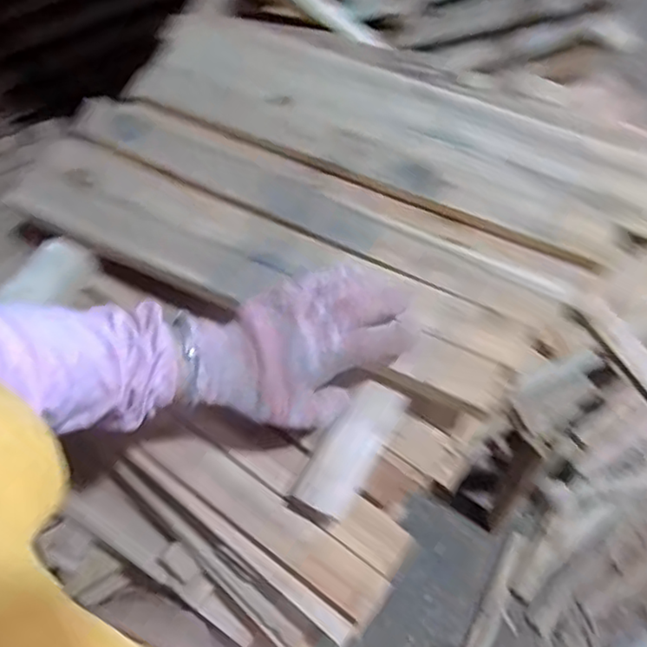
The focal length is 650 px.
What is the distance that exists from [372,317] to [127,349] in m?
0.182

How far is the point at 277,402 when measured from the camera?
0.488 meters

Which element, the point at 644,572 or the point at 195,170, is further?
the point at 644,572

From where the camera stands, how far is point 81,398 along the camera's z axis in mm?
419

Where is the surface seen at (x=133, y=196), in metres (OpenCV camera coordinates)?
(-0.182, -0.121, 0.624)

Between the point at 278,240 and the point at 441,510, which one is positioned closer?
the point at 278,240

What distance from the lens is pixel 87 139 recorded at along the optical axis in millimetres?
624

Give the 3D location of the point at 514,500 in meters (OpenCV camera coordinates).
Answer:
(0.391, 0.362, 1.335)

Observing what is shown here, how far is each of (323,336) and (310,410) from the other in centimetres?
5.8

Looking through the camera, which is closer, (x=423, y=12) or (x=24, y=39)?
(x=423, y=12)

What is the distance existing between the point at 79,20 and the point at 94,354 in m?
1.235

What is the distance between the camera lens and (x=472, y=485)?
4.400 feet

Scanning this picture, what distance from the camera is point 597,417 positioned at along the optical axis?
4.301 feet

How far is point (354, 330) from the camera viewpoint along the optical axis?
1.621ft

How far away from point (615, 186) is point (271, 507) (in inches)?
16.57

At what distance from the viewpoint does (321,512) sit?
0.561 metres

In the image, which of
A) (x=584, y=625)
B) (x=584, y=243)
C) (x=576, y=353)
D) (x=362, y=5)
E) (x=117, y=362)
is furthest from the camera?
(x=584, y=625)

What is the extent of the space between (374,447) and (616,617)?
0.994 metres

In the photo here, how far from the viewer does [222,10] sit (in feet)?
2.331

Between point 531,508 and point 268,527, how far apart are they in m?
0.905

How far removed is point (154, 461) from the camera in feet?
1.975

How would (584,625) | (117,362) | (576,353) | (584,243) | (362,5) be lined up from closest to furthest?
1. (117,362)
2. (584,243)
3. (362,5)
4. (576,353)
5. (584,625)

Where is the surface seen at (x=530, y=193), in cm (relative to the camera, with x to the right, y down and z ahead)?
(19.0, -11.9, 60.1)
